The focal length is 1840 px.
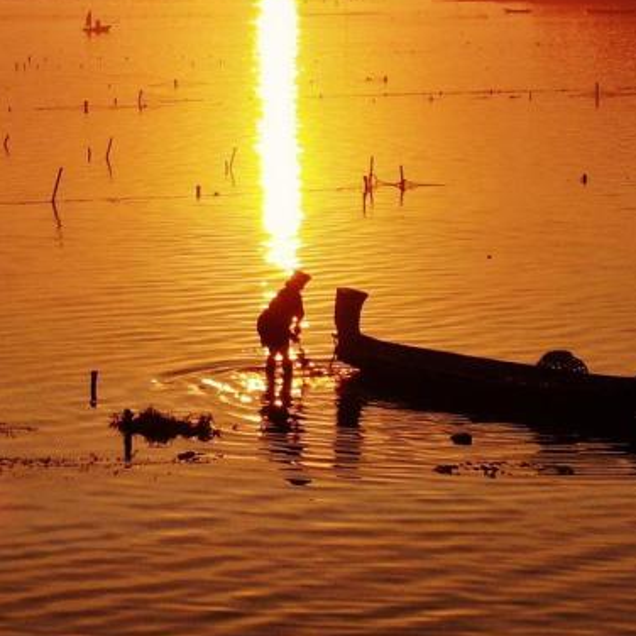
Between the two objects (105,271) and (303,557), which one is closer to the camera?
(303,557)

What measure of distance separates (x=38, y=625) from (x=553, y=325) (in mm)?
22466

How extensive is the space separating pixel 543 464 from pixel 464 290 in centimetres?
1784

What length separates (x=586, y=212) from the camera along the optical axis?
63.7m

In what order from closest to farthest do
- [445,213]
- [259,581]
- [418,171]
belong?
[259,581] < [445,213] < [418,171]

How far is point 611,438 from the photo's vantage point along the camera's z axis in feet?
106

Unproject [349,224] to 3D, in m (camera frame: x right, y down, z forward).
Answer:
(1.05, -3.14, 61.71)

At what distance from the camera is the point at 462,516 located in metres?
27.6

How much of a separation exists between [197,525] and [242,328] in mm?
15879

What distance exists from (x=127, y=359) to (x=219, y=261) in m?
14.0

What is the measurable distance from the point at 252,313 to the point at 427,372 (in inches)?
420

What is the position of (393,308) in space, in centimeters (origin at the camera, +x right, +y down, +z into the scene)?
(186, -23, 4567)

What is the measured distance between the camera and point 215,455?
31.2 m

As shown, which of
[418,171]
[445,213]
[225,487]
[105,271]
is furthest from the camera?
[418,171]

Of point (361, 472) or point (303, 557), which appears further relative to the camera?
point (361, 472)

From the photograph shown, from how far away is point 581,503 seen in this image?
94.1ft

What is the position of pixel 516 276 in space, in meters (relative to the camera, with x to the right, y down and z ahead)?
(5.41, -1.13, 50.41)

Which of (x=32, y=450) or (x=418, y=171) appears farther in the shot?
(x=418, y=171)

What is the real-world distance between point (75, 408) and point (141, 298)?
41.1 feet

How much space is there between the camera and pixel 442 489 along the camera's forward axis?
29234 millimetres

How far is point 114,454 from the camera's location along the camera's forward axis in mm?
31114

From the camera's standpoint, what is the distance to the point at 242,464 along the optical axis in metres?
30.7

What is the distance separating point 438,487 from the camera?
1156 inches
